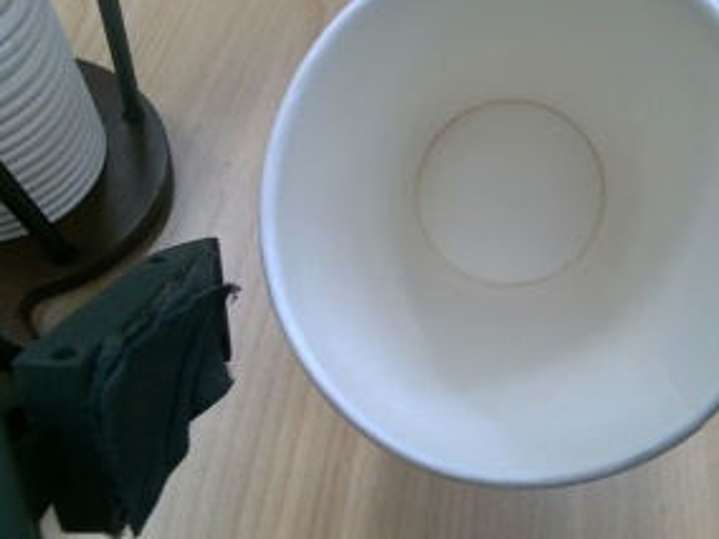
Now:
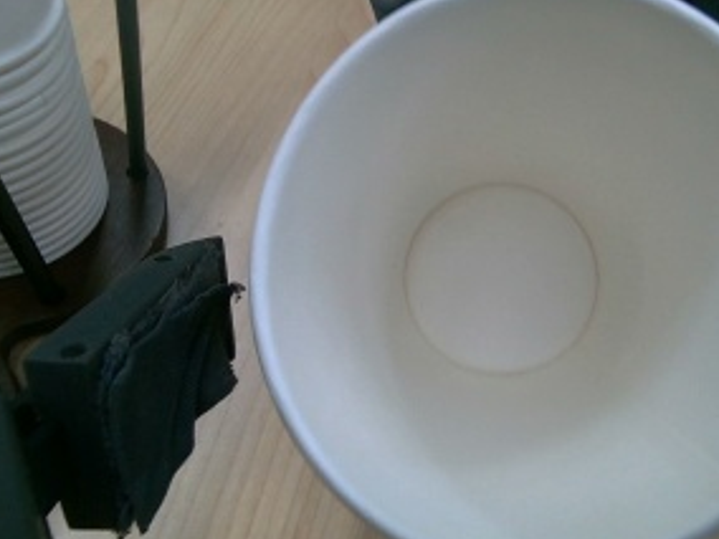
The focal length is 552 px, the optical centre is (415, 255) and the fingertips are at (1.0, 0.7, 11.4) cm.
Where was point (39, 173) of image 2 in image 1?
[25, 128]
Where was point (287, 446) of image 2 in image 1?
[319, 387]
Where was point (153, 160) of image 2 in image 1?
[148, 102]
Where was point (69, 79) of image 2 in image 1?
[40, 19]
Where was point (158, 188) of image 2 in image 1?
[158, 131]
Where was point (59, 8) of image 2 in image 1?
out of view
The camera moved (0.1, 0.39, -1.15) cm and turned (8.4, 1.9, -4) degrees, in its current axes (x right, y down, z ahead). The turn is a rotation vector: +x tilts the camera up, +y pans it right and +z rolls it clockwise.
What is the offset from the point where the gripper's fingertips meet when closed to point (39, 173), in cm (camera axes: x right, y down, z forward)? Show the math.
Match in image 1: (25, 128)
Lens distortion: small
Corrected for the turn = (25, 128) rotated by (-8.4, -1.9, 4) degrees = (15, 182)
Disparity in x = 15 - 39 = -24 px
Pixels from centre = 15 - 415 = -400 px
Depth = (focal length × move right - pixels from centre × move ahead) / disparity = (552 × 0.1 - (-400) × (-1.15)) / (-24) = (55.2 - 460) / (-24) = -404.8 / (-24) = 16.9 cm
Right of the camera ≈ -11.7 cm
Down from the camera ≈ -2.6 cm
Offset = (right, down, depth) - fingertips = (-11.7, -2.6, 16.9) - (1.0, 0.7, 11.4) = (-12.7, -3.3, 5.5) cm
Between the fingers? no
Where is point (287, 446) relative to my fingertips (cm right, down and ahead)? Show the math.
Match in image 1: (319, 387)
Lens distortion: small
Corrected for the turn = (319, 387) rotated by (-8.4, -1.9, 4) degrees = (283, 469)
Disparity in y = 469 - 446 = 23 px
Pixels from centre = 469 - 255 = 214 px
Depth = (focal length × move down - pixels from centre × move ahead) / disparity = (552 × 0.39 - 214 × (-1.15)) / 23 = (215.28 - (-246.1)) / 23 = 461.38 / 23 = 20.1 cm
Right of the camera = (x - centre x) × depth / focal length = (287 - 415) × 20.1 / 552 = -4.7 cm
Down from the camera = (y - centre y) × depth / focal length = (446 - 255) × 20.1 / 552 = 7.0 cm
Offset = (right, down, depth) - fingertips = (-4.7, 7.0, 20.1) - (1.0, 0.7, 11.4) = (-5.7, 6.3, 8.7) cm
Between the fingers? no
